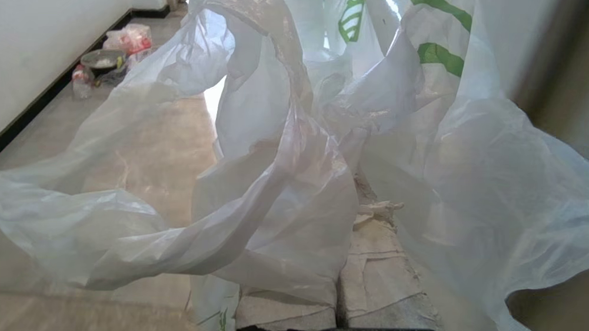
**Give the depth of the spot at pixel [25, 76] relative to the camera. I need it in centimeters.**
130.3

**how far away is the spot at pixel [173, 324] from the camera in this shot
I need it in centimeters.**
78.1

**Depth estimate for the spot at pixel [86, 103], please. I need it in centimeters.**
140.8

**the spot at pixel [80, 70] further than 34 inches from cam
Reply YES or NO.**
YES

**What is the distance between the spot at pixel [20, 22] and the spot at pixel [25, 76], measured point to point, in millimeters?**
181

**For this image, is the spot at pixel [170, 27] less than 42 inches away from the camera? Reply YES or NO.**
NO

